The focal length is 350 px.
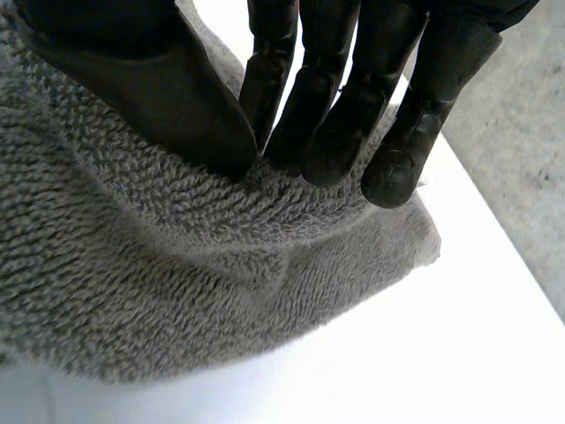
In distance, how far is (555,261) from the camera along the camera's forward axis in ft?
1.459

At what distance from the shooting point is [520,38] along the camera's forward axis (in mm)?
443

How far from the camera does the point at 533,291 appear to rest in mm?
436

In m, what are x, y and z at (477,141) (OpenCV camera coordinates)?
(0.281, -0.096, 0.491)

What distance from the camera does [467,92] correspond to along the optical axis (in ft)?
1.611

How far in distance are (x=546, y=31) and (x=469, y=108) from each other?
0.117 m

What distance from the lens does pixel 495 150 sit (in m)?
0.477

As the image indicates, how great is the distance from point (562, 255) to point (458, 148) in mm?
190

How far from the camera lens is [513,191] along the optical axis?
1.534 ft

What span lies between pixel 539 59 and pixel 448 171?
0.172 m

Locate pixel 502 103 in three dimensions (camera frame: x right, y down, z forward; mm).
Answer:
(301, -142, 464)

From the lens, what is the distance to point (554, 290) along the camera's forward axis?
1.472 ft

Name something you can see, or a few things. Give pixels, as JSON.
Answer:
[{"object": "towel", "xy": [177, 256]}]

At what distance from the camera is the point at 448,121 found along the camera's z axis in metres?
0.514

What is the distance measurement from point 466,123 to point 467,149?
0.124ft
